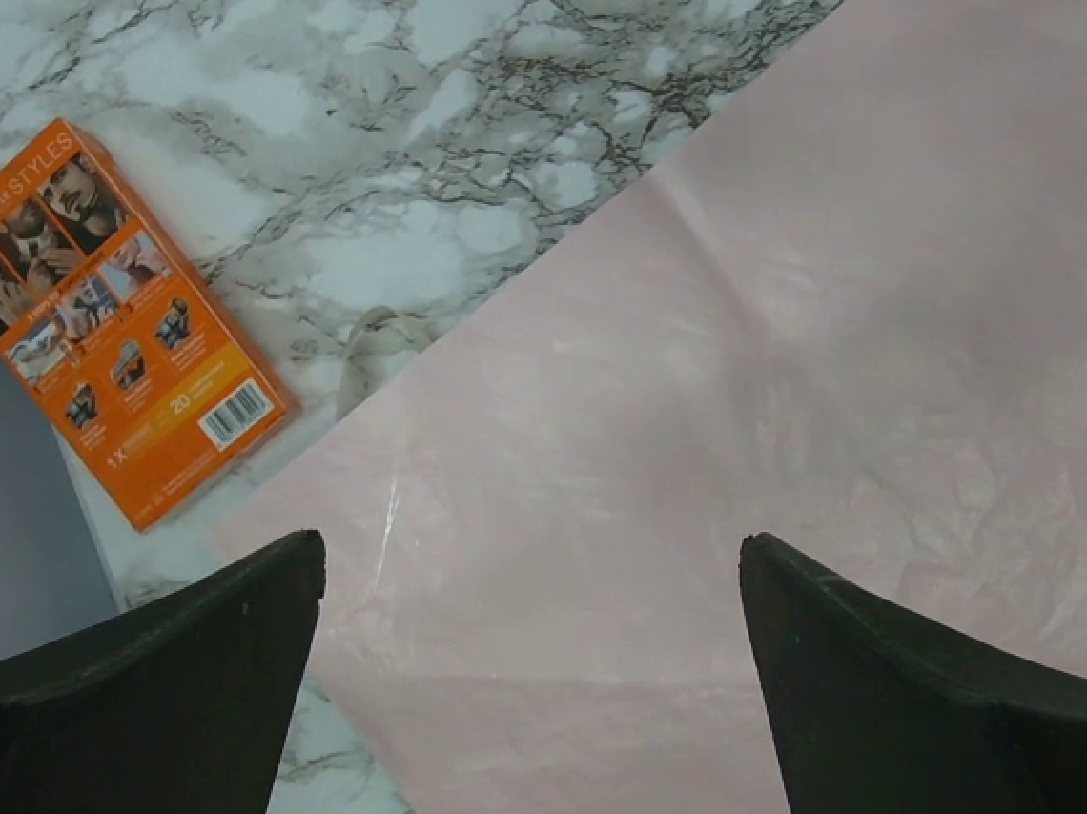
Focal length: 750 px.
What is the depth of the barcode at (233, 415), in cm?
37.5
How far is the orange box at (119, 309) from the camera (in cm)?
37.3
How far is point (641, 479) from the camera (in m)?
0.361
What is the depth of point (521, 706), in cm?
36.5
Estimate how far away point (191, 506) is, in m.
0.383
